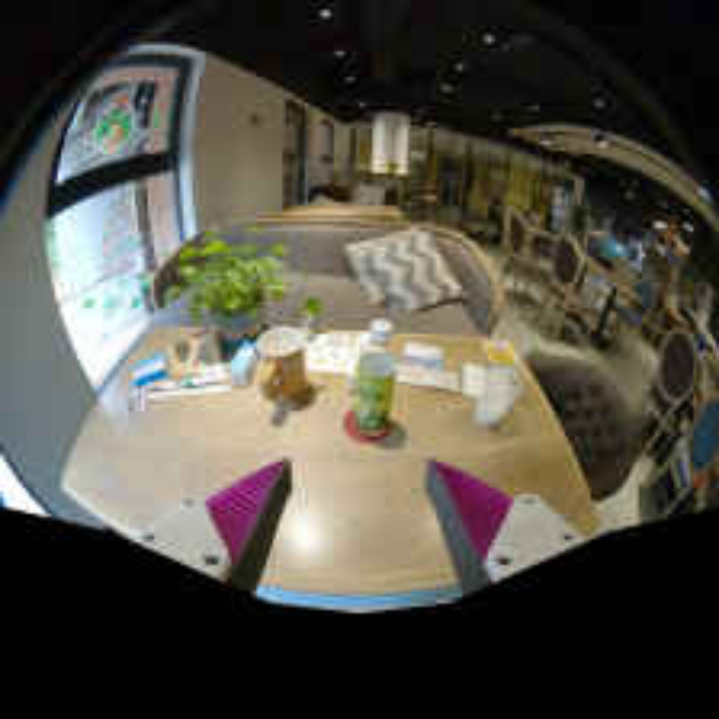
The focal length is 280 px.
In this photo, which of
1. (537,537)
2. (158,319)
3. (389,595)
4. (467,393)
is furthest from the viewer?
(158,319)

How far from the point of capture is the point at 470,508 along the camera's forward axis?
9.5 cm

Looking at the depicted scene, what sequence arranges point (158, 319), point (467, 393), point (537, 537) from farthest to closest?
point (158, 319) → point (467, 393) → point (537, 537)

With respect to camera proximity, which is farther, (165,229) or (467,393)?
(165,229)

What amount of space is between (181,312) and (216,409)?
917 mm

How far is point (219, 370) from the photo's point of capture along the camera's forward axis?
1.971 ft

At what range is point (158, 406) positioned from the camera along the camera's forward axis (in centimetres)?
49.9

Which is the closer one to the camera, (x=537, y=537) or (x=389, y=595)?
(x=537, y=537)

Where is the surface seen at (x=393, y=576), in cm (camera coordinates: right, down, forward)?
(4.4, 30.2, 29.7)

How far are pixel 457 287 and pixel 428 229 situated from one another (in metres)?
0.400

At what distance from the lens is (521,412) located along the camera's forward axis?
555mm

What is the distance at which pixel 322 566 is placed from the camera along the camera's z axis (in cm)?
30.6

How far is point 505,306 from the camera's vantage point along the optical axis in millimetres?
2694

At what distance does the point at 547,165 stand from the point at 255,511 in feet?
24.836

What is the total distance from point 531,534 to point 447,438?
45.6cm

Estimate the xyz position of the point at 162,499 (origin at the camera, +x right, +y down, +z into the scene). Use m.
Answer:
(-0.342, 0.243, 0.339)

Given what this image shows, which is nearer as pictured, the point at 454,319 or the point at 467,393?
the point at 467,393

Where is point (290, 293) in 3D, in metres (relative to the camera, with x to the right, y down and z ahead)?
(-0.363, -0.330, 1.384)

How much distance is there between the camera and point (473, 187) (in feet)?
16.528

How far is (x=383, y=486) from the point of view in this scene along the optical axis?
1.373ft

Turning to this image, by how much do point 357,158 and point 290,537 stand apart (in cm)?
681.6

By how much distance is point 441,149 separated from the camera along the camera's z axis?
463.8 centimetres

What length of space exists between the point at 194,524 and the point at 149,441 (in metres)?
0.522
